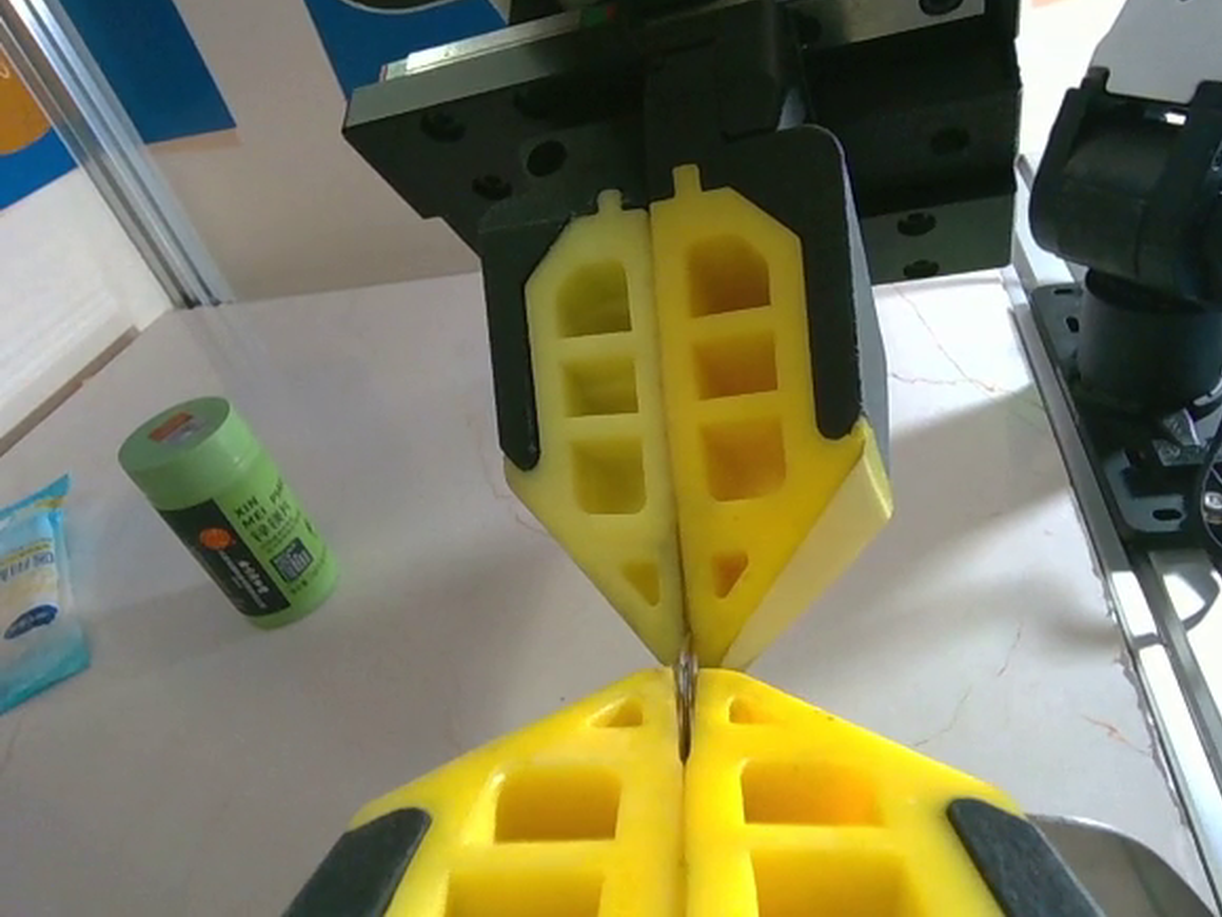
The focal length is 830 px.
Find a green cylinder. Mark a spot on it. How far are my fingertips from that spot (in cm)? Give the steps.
Where the fingertips would meet: at (689, 718), depth ≈ 9.4 cm
Green cylinder: at (228, 513), depth ≈ 36.1 cm
Forward = object depth − fingertip depth = 36.1 − 9.4 = 26.7 cm
Right of the fingertips ≈ -19.8 cm
Down from the fingertips ≈ 1.1 cm
Straight-line distance = √(forward² + right² + down²) = √(26.7² + (-19.8)² + 1.1²) = 33.3 cm
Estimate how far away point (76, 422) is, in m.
0.617
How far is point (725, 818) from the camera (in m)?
0.064
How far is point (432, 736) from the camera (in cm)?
33.6
